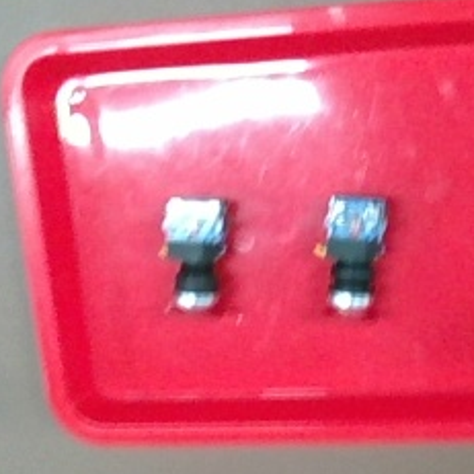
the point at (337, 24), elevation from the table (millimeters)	27
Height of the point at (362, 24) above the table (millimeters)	28
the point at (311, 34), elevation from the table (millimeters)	23
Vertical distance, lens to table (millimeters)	509
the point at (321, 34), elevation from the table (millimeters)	22
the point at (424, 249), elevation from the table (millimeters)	0
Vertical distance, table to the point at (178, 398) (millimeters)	0
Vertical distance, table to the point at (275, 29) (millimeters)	27
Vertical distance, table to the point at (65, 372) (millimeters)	21
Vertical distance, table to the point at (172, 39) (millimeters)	28
